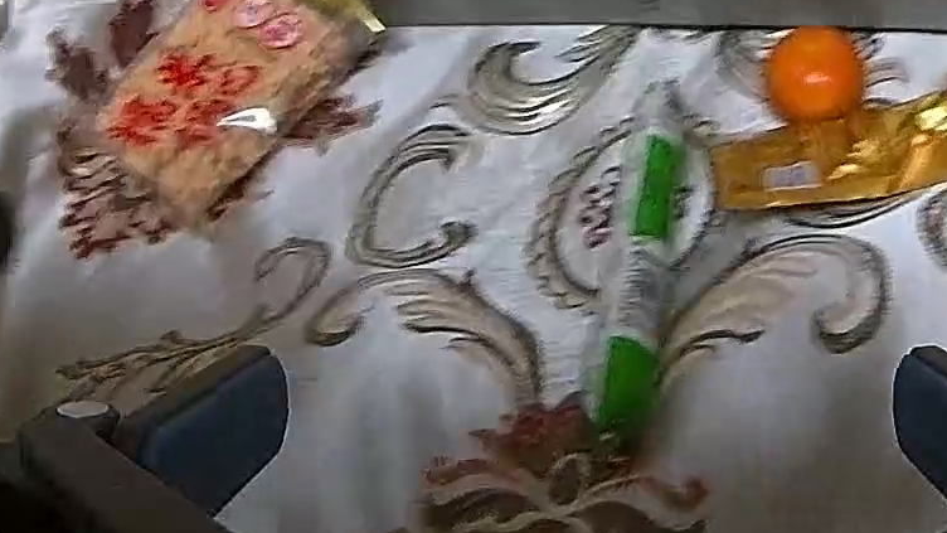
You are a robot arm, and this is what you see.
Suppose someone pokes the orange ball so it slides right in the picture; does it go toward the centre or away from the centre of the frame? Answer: away from the centre
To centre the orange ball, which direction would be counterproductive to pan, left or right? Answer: left
